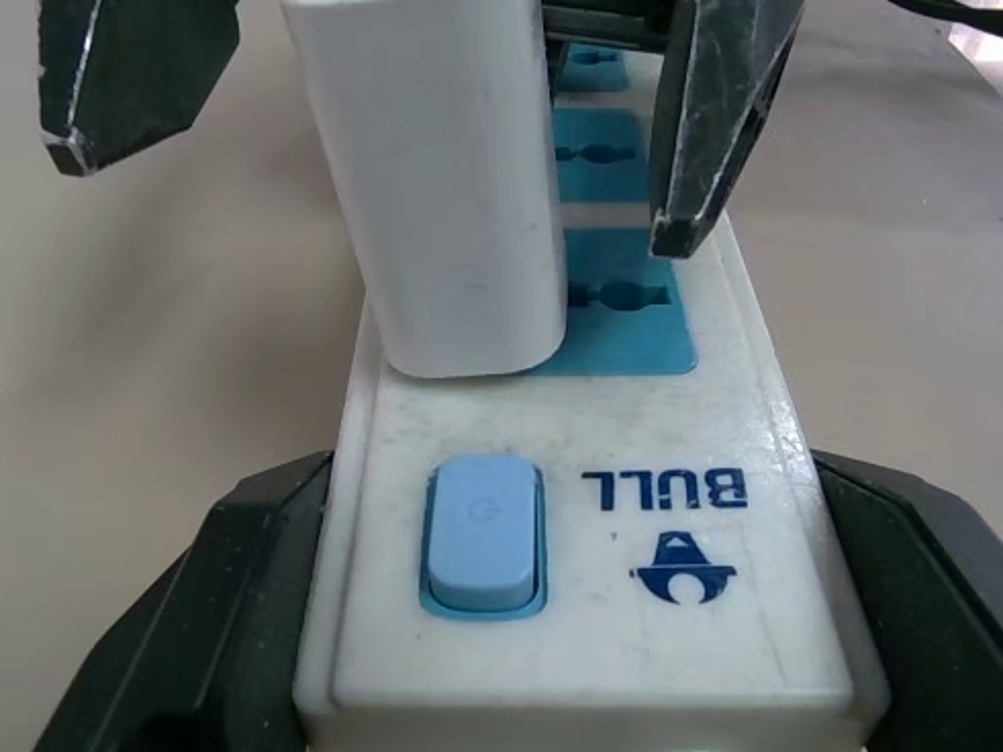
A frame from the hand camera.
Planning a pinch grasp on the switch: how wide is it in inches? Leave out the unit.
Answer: 0.5
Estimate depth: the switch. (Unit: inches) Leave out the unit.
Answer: 3.4
